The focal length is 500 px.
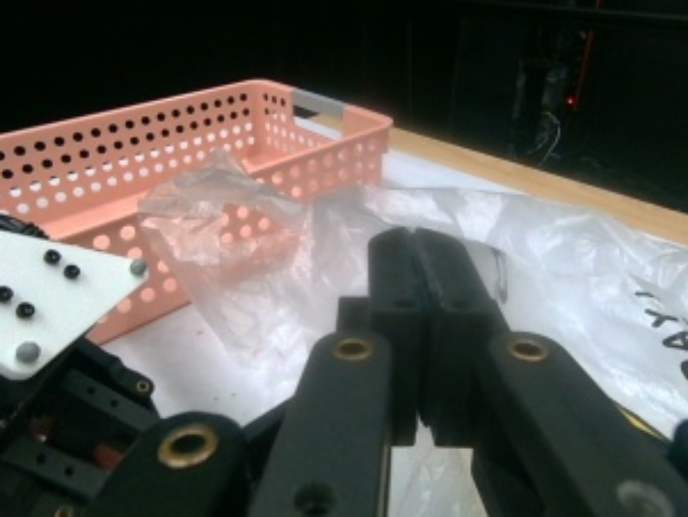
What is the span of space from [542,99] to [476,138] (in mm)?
472

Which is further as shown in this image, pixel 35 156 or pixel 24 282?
pixel 35 156

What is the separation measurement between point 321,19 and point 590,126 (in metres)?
1.112

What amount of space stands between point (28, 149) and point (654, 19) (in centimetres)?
99.1

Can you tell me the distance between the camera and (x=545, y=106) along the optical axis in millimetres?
1829

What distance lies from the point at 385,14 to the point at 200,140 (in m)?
1.084

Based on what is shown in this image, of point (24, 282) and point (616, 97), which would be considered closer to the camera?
point (24, 282)

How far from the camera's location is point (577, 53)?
1819 mm

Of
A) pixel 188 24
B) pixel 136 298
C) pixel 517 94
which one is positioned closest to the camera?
pixel 136 298

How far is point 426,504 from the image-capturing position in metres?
0.209

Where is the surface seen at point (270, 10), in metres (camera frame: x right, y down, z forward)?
(-0.208, -0.712, 1.431)

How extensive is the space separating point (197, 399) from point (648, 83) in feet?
6.104

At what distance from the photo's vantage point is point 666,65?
60.66 inches

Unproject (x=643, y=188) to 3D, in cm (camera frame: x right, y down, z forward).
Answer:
(105.9, -24.6, 168.9)

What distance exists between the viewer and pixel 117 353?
0.310 m

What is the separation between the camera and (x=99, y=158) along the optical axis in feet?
1.500

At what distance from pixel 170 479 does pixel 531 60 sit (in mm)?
2004

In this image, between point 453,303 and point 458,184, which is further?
point 458,184

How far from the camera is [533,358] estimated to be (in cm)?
7.0

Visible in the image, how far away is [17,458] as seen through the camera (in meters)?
0.167

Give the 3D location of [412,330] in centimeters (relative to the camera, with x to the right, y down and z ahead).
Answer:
(1.1, 1.2, 8.0)

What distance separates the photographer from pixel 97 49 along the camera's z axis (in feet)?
3.716

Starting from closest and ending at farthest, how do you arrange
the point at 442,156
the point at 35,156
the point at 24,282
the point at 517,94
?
the point at 24,282 < the point at 35,156 < the point at 442,156 < the point at 517,94
